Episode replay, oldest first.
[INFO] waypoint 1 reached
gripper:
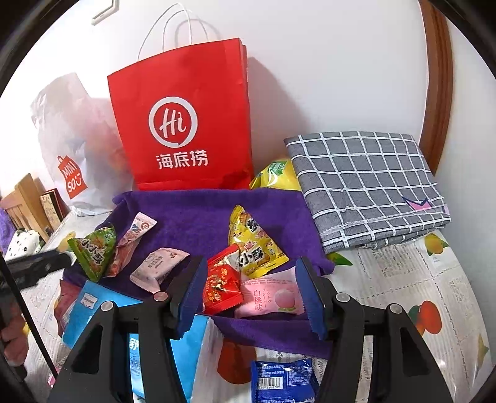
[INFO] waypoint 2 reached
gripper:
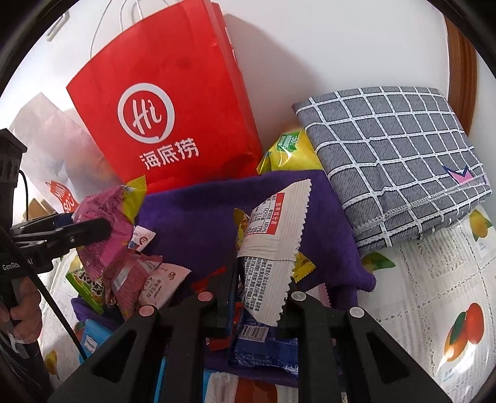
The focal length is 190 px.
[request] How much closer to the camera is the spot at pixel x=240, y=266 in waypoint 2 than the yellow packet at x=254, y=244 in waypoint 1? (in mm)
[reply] 118 mm.
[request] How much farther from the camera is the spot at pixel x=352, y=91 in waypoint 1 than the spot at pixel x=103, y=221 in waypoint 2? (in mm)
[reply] 177 mm.
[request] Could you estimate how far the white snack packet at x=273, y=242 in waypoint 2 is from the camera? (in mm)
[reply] Around 82 mm.
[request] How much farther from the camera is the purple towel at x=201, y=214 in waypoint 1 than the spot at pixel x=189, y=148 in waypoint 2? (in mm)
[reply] 89 mm.
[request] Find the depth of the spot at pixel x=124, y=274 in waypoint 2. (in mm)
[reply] Around 159 mm.
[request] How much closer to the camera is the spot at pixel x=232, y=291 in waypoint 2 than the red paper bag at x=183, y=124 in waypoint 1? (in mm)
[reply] 169 mm.
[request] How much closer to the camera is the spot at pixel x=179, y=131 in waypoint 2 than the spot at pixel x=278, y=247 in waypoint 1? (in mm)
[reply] 45 mm.
